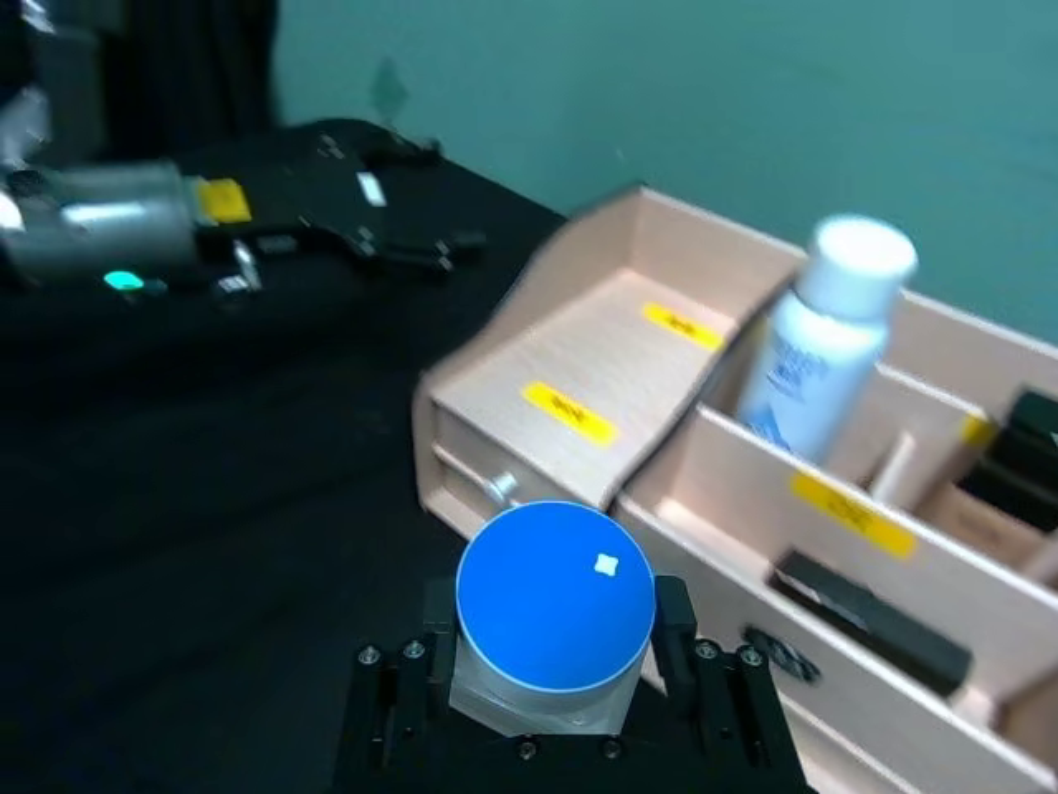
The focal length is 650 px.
the round blue lid how wide

0.046 meters

